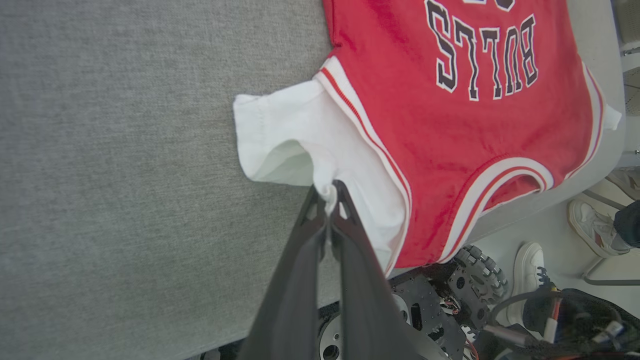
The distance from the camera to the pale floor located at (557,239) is 99.3 cm.
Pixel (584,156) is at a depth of 25.7 cm.
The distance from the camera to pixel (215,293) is 14.1 cm.
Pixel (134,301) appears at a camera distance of 12.4 cm.
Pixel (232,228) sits 13.9 cm from the camera.
